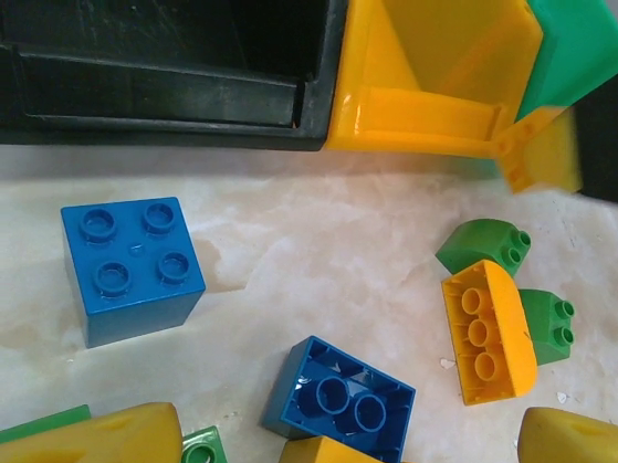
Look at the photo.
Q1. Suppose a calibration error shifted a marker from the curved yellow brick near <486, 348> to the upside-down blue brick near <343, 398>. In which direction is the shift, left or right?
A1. left

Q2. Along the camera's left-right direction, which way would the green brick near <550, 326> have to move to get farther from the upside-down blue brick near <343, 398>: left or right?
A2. right

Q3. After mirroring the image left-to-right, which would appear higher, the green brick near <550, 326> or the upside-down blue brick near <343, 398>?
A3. the green brick

